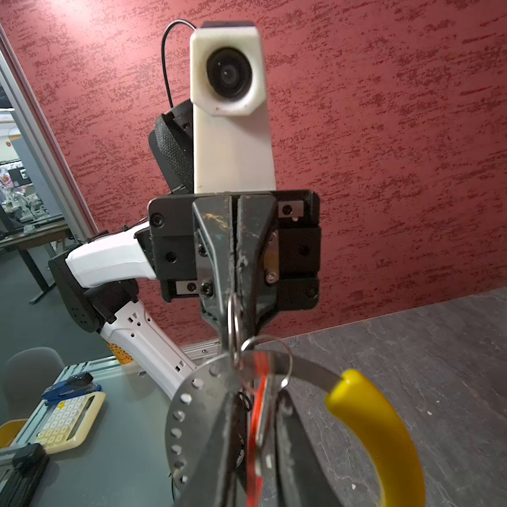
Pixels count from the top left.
finger-to-curved yellow sleeve gap: 53 millimeters
